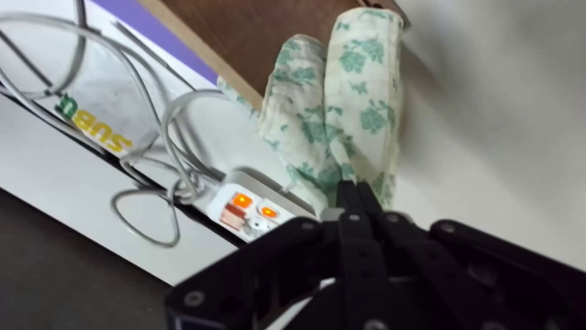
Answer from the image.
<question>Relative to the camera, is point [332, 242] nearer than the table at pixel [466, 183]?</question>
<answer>Yes.</answer>
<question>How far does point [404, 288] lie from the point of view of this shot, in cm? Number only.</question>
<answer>9.3</answer>
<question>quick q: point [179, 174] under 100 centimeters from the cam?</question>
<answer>Yes.</answer>
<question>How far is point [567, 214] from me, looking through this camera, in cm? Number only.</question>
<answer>49.8</answer>
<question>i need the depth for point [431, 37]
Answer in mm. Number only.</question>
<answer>392</answer>
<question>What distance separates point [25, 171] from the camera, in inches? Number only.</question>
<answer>19.8</answer>
